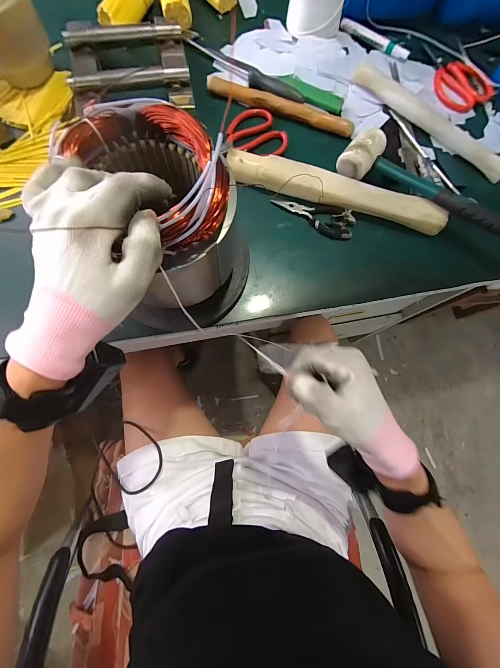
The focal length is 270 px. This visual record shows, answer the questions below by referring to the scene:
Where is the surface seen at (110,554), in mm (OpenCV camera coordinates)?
(-253, 401, 494)

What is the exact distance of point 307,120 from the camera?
0.440 meters

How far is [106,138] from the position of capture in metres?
0.250

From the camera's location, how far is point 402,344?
115.1cm

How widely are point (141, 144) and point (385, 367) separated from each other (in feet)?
3.729

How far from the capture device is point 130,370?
551 mm

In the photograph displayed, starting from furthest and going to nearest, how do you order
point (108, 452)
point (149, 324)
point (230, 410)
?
1. point (230, 410)
2. point (108, 452)
3. point (149, 324)

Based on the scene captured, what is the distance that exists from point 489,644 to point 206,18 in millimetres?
892

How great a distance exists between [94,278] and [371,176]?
0.462m

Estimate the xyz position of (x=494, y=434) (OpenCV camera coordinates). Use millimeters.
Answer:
(1038, 426, 1151)

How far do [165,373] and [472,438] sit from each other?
1.284 metres

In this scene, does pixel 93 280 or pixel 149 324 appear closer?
pixel 93 280

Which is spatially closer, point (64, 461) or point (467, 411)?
point (64, 461)

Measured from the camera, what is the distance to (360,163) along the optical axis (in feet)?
1.282

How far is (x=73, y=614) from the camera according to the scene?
0.493 meters

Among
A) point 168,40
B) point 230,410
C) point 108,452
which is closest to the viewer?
point 168,40

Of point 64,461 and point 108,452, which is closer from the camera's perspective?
point 108,452

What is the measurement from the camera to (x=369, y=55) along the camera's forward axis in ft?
1.573

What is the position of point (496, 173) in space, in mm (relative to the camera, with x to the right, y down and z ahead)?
(385, -251, 425)

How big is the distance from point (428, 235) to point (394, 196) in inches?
3.13

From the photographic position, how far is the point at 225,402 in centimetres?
106.6

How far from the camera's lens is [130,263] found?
17.8 cm

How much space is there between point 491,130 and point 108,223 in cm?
65.0
